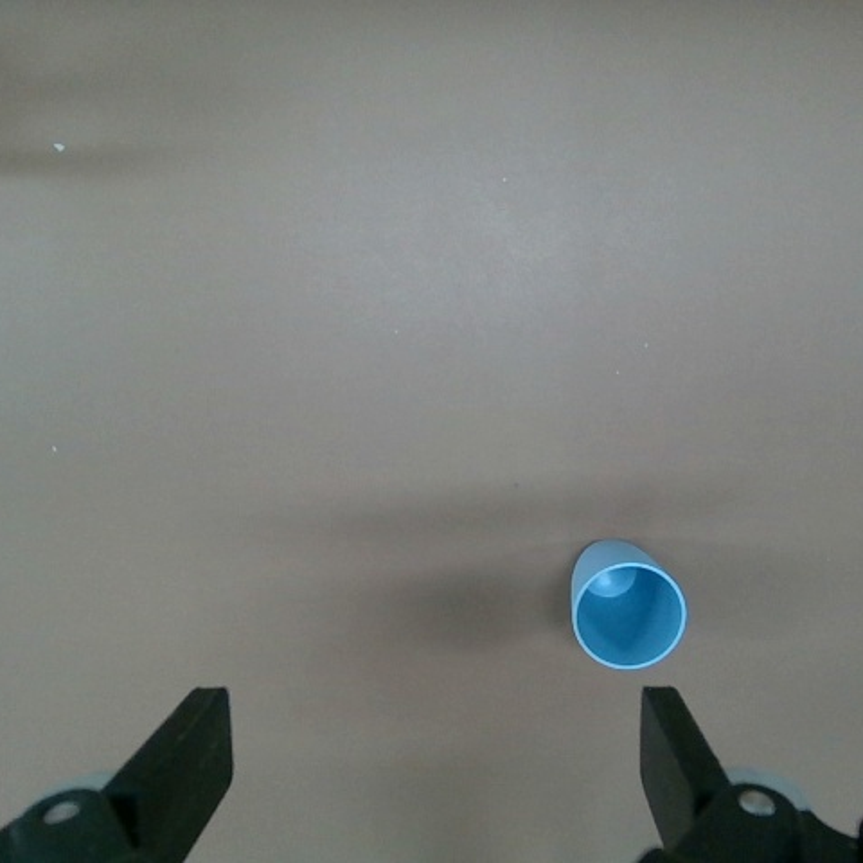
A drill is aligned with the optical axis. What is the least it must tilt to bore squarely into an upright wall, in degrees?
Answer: ~80 deg
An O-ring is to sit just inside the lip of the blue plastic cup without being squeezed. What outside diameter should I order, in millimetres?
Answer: ~72 millimetres
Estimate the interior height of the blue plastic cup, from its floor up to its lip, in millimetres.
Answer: ~95 millimetres
